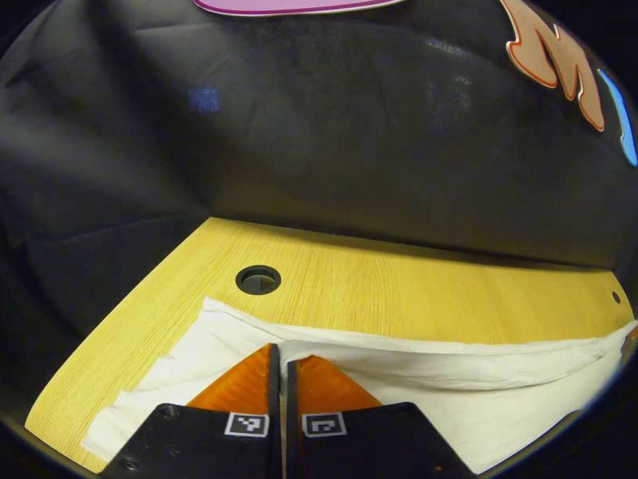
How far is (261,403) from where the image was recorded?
0.08 meters

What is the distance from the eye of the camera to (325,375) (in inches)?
4.11

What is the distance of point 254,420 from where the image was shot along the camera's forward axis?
0.06 metres

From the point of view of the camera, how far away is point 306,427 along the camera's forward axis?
59mm

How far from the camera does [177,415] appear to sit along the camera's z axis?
0.179 ft

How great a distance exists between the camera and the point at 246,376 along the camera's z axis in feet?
0.32
